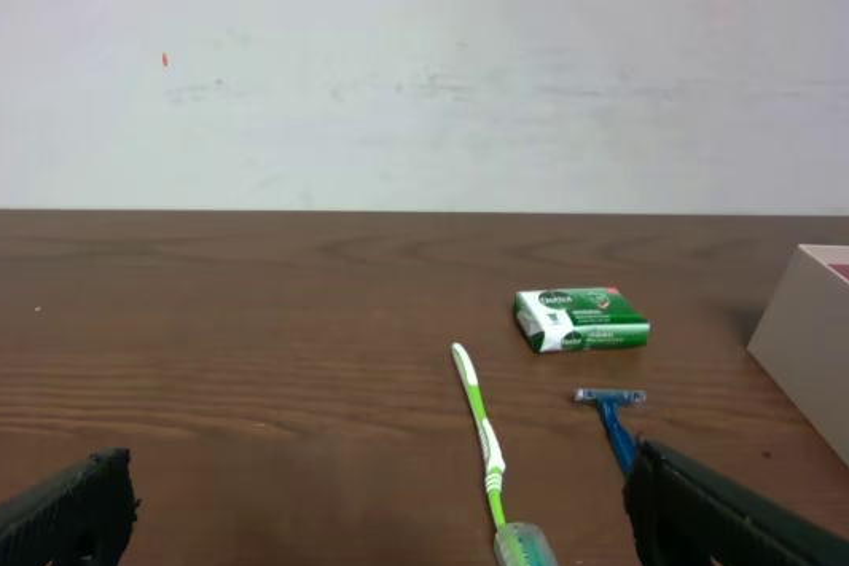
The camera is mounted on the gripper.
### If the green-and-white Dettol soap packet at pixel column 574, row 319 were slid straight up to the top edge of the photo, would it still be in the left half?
No

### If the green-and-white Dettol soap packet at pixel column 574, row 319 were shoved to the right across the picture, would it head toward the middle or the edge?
The edge

